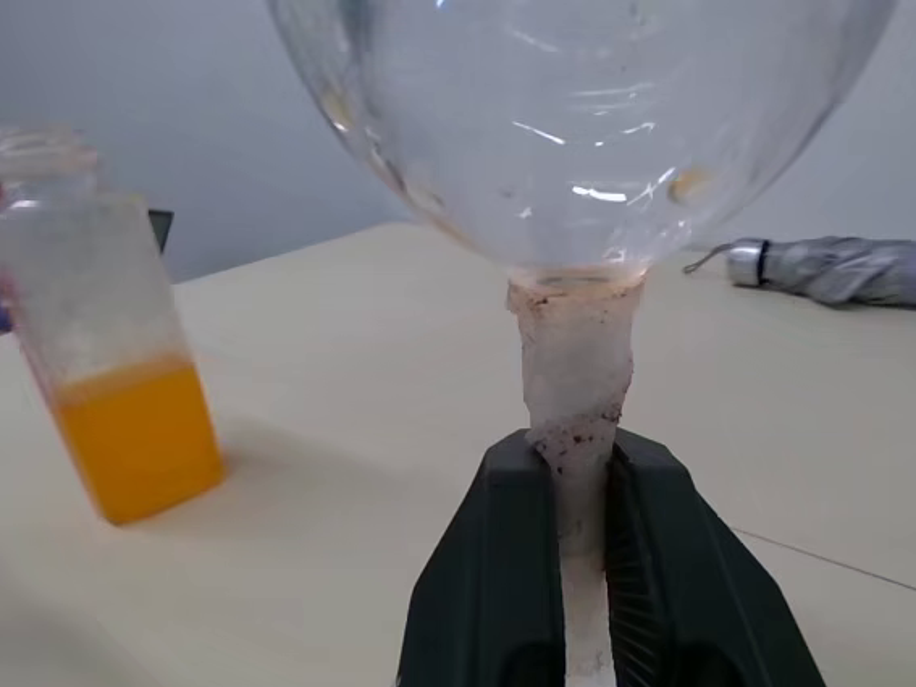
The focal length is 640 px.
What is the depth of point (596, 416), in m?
0.08
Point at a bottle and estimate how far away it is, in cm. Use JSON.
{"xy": [81, 282], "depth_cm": 25.4}
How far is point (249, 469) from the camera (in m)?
0.32
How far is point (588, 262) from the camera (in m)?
0.08
